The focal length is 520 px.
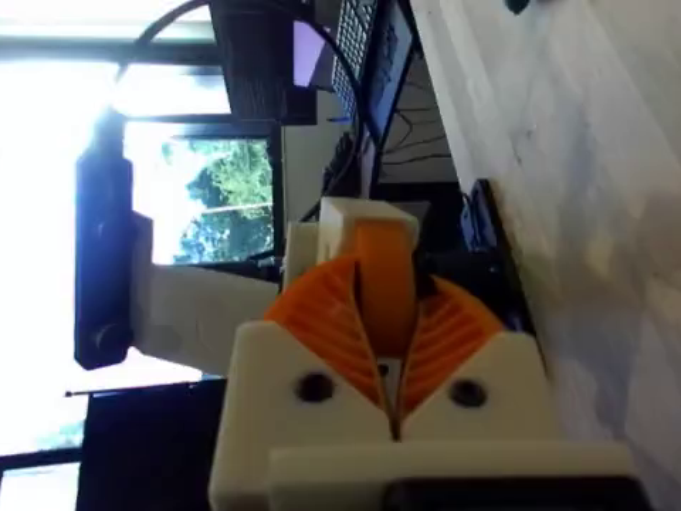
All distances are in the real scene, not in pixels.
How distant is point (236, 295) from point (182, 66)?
3417 millimetres

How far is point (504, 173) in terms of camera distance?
1.455ft

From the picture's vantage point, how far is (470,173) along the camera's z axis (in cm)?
53.3

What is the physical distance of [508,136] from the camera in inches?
17.01

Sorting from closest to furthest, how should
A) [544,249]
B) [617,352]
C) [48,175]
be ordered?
[617,352] < [544,249] < [48,175]

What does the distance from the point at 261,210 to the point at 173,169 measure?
23.70 inches

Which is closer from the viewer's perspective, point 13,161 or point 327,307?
point 327,307

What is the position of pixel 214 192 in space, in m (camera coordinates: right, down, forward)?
(-0.776, -0.395, 3.306)

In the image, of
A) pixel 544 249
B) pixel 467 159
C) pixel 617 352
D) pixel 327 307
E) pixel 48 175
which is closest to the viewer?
pixel 327 307

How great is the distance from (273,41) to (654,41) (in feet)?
5.886

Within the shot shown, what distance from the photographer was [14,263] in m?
2.809

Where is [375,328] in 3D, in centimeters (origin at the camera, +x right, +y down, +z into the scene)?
(1.2, 2.4, 17.3)

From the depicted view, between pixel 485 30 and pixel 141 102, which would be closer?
pixel 485 30

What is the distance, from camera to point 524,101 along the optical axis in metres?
0.397

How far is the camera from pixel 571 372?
349 mm

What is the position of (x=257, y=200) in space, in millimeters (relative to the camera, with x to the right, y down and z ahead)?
(-514, -343, 3301)

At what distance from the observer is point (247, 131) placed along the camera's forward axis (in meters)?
3.349

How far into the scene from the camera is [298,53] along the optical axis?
1.849 metres

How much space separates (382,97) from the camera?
1.017 m

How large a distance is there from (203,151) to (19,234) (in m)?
1.098

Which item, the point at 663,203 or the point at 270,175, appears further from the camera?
the point at 270,175

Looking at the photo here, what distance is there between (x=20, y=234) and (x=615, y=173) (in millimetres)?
3234

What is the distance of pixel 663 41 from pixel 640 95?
28 millimetres
